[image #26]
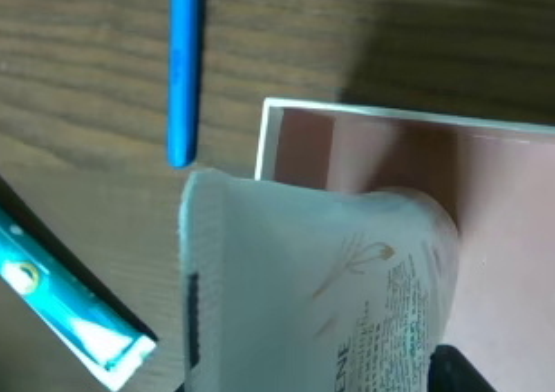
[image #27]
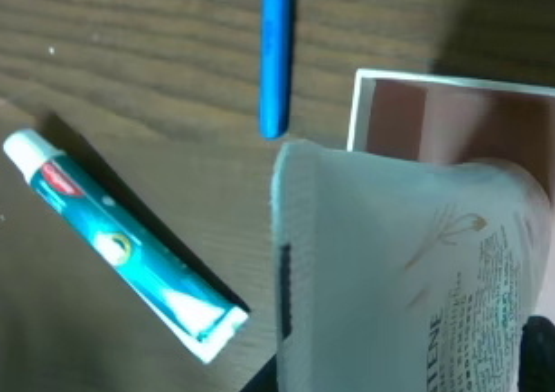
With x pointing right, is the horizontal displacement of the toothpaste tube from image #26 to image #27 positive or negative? positive
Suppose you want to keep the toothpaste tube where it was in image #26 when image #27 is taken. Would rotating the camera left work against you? yes
